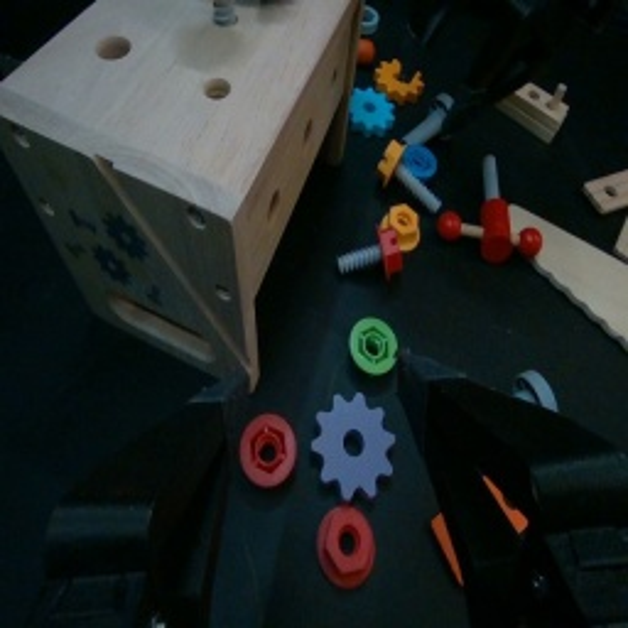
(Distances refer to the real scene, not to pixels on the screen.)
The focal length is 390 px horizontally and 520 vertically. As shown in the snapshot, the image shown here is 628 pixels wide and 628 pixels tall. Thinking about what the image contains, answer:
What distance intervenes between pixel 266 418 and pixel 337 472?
0.049 metres

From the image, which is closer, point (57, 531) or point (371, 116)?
point (57, 531)

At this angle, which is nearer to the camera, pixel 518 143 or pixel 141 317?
pixel 141 317

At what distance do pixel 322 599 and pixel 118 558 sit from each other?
17.5 centimetres

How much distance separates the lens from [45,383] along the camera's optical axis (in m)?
0.248

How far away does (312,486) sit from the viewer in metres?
0.235

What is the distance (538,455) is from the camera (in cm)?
6.8

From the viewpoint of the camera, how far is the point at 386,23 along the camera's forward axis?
0.455 meters

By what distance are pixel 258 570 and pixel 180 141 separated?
0.173 meters

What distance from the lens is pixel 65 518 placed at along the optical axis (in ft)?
0.210

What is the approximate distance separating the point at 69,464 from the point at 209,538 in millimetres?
180

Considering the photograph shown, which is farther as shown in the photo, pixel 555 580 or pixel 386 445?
pixel 386 445

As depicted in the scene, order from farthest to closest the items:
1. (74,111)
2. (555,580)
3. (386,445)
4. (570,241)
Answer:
1. (570,241)
2. (386,445)
3. (74,111)
4. (555,580)

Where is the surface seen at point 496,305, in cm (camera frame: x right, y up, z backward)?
(14.2, 0.7, -30.1)

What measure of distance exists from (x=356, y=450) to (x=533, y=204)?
24.8 centimetres

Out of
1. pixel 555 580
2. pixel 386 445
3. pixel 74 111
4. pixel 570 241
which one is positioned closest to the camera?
pixel 555 580

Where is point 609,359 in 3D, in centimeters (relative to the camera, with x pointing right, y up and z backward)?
(22.3, -2.4, -28.8)

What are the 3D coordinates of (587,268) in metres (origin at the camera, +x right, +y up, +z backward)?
(0.227, 0.030, -0.317)

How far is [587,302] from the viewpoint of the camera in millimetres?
302

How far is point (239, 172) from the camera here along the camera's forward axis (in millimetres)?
159

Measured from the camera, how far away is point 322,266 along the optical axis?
0.303 metres

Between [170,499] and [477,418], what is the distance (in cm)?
6.4

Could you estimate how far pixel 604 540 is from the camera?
0.063m
